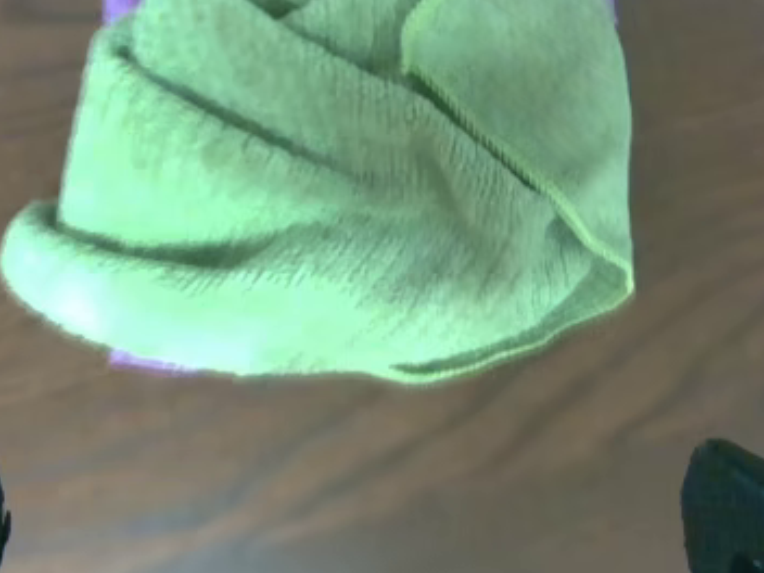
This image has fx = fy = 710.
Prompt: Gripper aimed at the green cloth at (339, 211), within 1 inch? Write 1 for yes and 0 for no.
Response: 1

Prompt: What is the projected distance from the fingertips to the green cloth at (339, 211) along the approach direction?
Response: 143 millimeters

